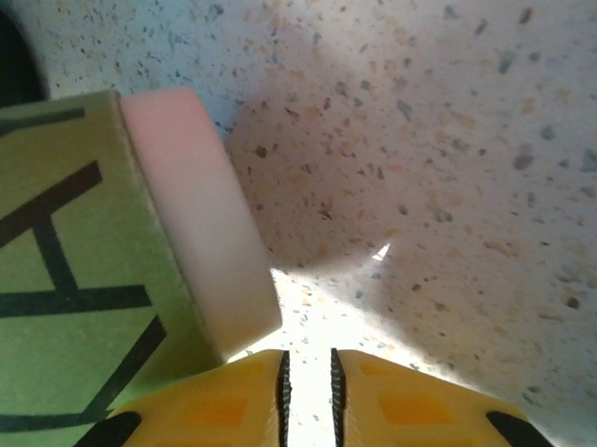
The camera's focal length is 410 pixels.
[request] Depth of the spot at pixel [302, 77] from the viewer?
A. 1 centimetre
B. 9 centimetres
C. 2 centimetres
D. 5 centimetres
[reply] B
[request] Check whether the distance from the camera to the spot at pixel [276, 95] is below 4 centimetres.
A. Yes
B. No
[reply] B
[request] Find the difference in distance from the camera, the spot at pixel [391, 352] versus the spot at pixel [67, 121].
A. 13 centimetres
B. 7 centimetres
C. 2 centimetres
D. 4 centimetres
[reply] D
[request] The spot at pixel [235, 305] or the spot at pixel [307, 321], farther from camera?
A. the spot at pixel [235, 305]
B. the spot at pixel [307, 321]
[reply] B
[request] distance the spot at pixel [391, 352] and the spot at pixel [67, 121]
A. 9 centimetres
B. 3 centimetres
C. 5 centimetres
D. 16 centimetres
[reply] A
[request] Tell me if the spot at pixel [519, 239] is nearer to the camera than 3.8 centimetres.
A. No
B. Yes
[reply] A
